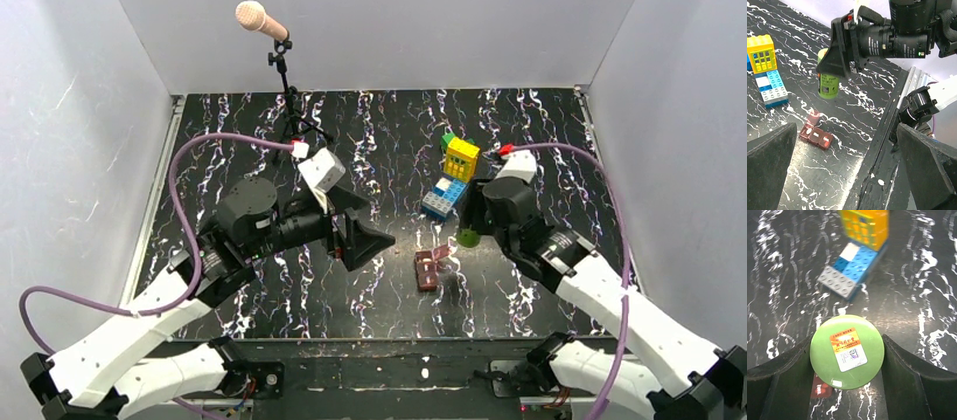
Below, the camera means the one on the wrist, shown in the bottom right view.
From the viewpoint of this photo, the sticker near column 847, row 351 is 4.5in away.
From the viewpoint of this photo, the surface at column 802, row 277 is 14.5in away.
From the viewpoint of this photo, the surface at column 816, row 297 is 14.0in away.
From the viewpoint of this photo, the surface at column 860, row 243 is 12.5in away.
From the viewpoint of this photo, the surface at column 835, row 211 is 15.0in away.
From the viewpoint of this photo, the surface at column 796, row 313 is 14.1in away.
